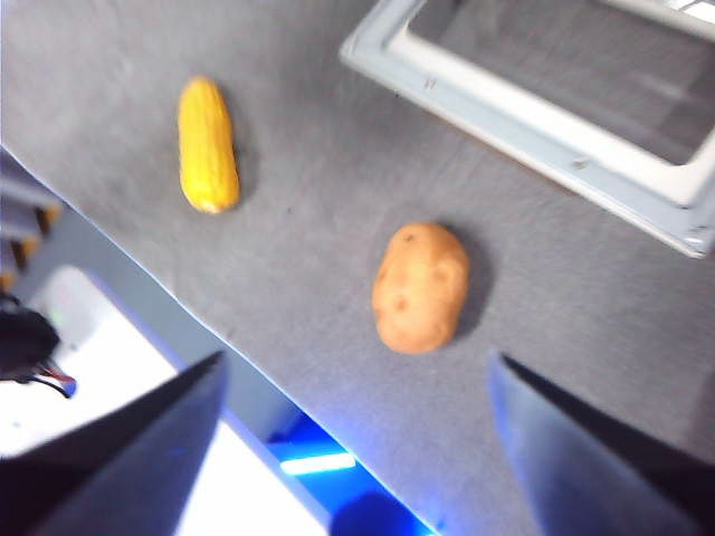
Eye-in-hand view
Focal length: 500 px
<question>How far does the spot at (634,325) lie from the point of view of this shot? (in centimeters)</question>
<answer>32.8</answer>
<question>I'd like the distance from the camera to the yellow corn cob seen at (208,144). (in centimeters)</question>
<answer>43.9</answer>
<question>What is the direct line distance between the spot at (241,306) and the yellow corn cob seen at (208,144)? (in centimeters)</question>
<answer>14.4</answer>
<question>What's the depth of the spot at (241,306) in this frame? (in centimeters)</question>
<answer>43.2</answer>
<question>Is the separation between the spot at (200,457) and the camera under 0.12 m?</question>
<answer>yes</answer>
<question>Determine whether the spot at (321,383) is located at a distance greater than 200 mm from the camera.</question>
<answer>yes</answer>
